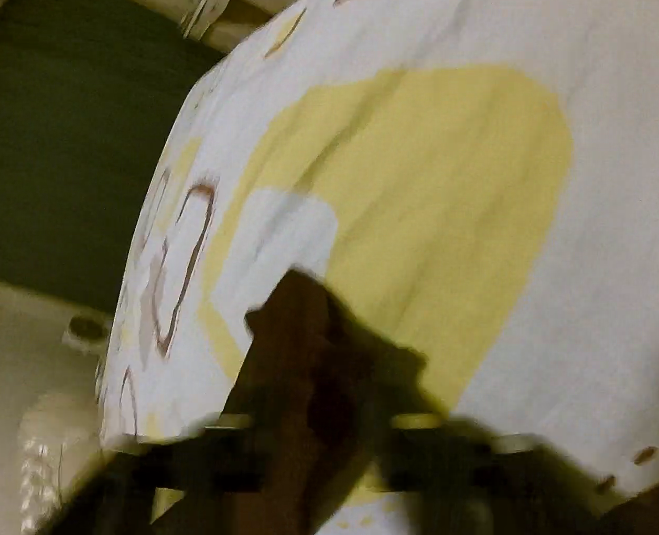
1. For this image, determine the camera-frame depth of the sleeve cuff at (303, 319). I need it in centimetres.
14.1 centimetres
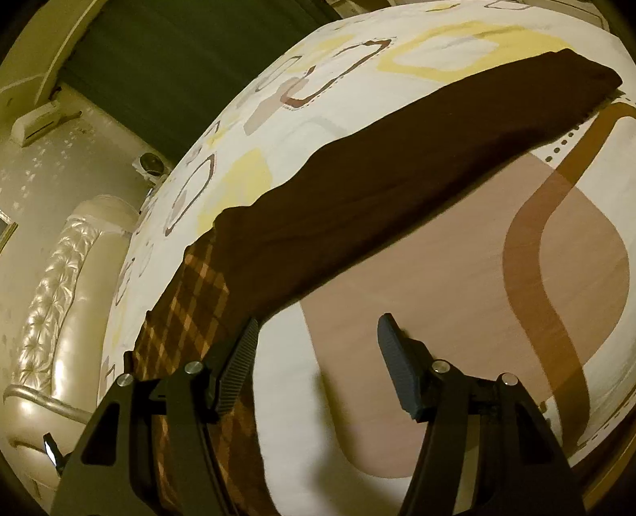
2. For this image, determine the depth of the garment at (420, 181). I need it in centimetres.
14.8 centimetres
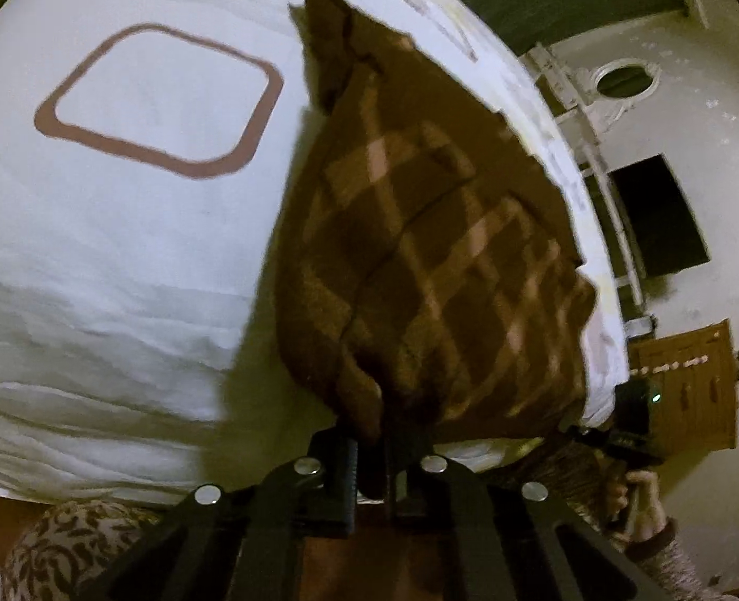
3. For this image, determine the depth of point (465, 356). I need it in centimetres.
17.1 centimetres
